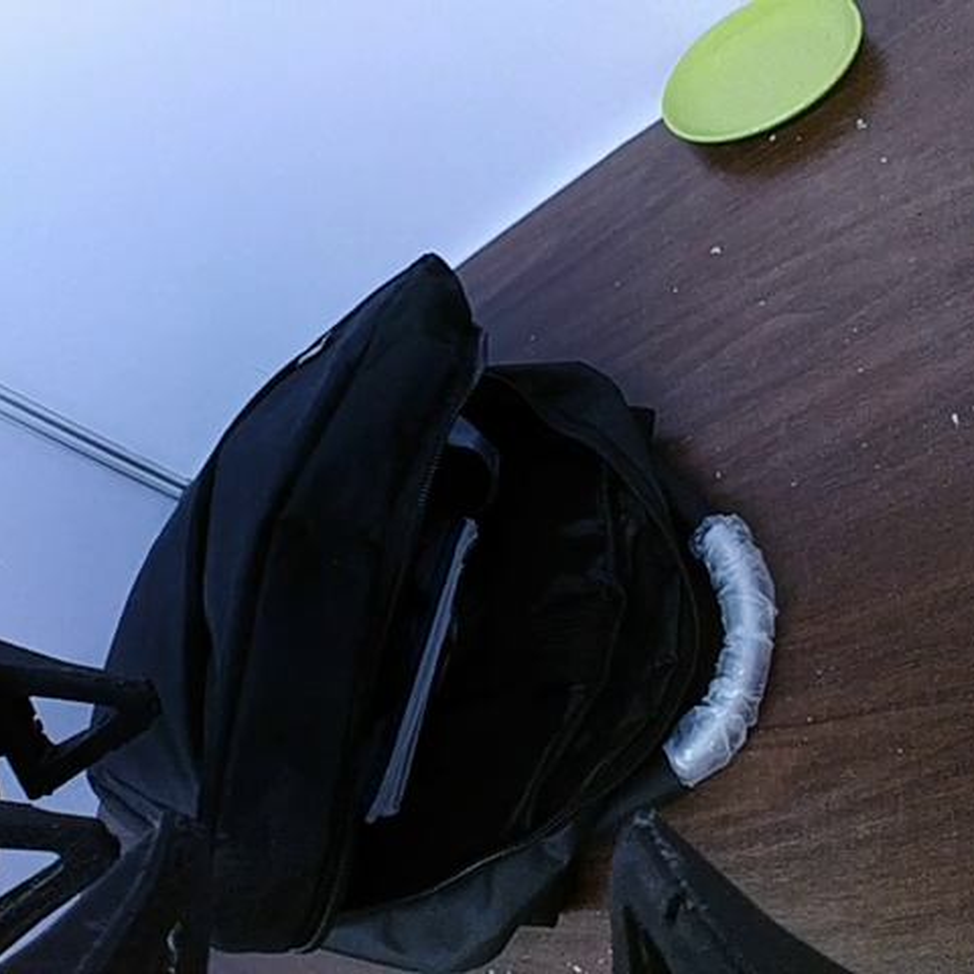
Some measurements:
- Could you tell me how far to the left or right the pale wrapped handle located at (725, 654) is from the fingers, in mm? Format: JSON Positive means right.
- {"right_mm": 116}
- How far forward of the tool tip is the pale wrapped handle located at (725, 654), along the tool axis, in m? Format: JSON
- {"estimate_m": 0.117}
